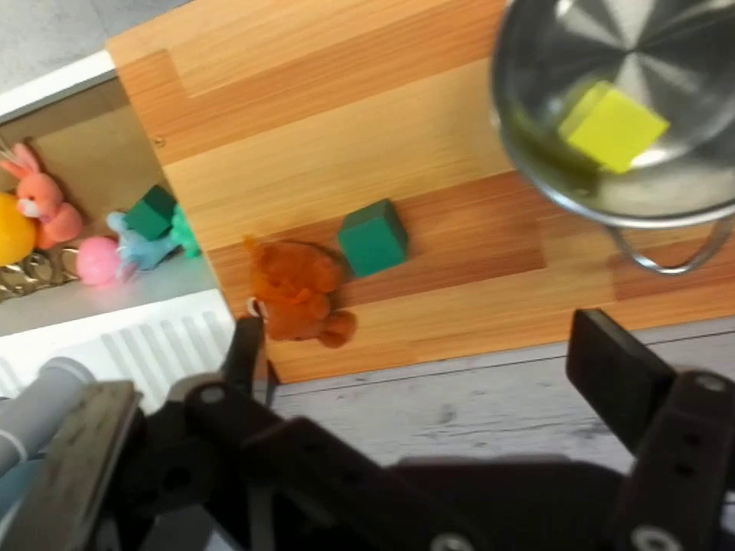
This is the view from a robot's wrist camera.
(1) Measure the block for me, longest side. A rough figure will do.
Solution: 41 millimeters
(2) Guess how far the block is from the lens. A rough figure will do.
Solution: 242 millimeters
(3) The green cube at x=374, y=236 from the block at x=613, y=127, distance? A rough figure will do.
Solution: 121 millimeters
